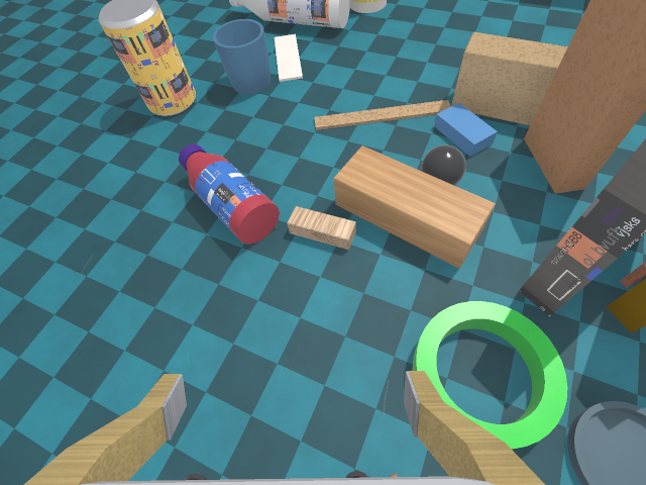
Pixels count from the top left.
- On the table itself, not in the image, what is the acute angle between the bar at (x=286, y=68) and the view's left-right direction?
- 82 deg.
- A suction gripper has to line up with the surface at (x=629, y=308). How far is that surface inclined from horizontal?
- 90 deg.
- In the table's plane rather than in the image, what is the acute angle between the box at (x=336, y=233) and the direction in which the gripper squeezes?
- 22 deg.
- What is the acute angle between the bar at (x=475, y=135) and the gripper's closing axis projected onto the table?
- 59 deg.
